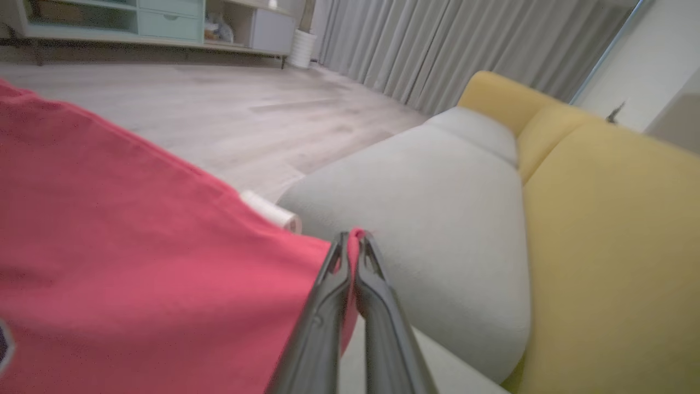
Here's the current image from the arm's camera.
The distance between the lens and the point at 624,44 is 193 cm.
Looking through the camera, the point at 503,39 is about 264 cm away.
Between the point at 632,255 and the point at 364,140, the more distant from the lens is the point at 364,140.
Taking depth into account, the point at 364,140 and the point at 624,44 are 217 cm apart.
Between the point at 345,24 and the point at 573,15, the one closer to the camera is the point at 573,15.
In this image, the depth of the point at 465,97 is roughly 244 cm.
